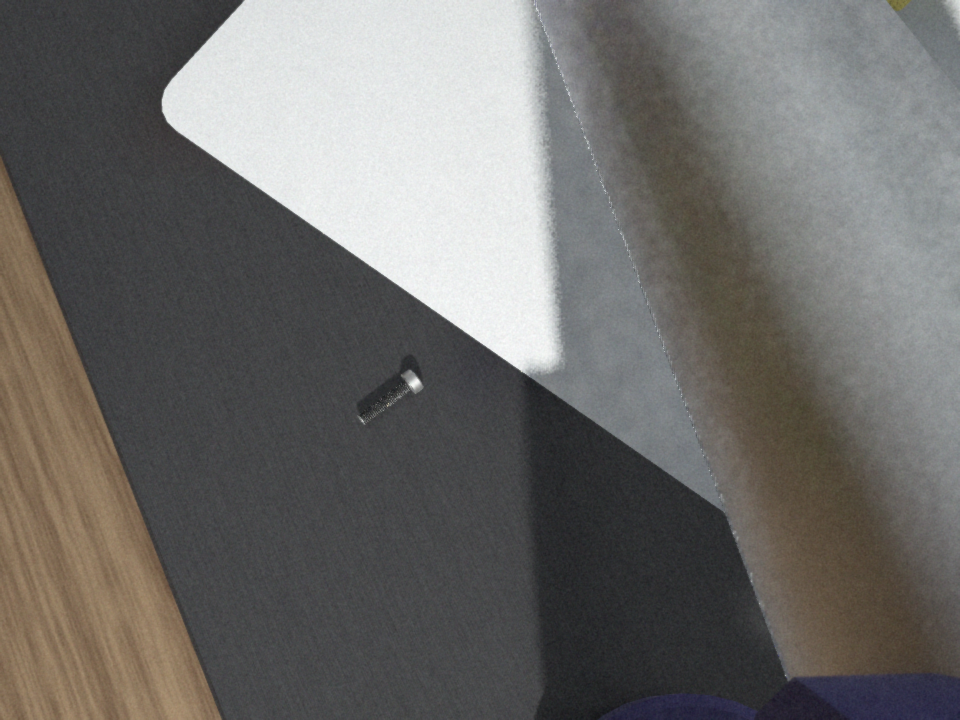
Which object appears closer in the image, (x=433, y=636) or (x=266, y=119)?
(x=433, y=636)

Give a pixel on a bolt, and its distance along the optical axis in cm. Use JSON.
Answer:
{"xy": [392, 396], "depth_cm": 43.3}

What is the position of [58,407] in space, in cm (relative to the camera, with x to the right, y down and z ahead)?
(-44.2, 5.0, 117.4)

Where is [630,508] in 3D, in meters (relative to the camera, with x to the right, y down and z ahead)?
(0.057, 0.057, 0.428)

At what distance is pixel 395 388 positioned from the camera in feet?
1.428

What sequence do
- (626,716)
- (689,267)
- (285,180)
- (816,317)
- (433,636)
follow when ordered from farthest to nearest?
(285,180) > (433,636) > (626,716) > (689,267) > (816,317)

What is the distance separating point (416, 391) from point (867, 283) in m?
0.311

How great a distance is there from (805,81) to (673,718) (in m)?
0.268

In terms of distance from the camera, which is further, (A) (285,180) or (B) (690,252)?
(A) (285,180)

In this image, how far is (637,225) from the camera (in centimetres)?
17.5

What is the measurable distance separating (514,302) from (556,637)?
132mm

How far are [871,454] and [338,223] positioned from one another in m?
0.361

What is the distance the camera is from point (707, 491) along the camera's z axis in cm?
43.0

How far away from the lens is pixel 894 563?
0.375ft

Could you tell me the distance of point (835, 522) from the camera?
12.2 cm

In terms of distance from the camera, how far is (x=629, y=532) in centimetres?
42.5

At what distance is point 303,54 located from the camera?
0.484 meters

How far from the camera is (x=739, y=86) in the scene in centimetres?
16.3
